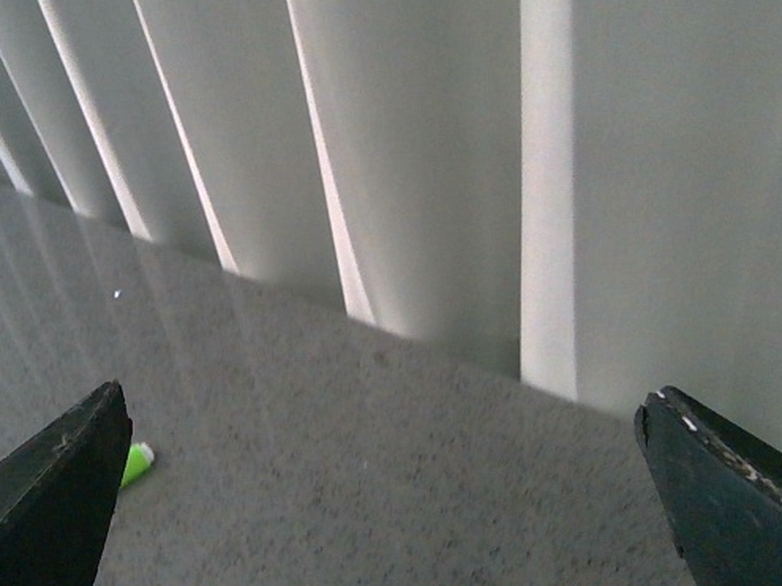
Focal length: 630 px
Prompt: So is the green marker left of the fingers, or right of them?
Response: Left.

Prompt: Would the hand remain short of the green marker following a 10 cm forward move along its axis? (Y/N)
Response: Y.

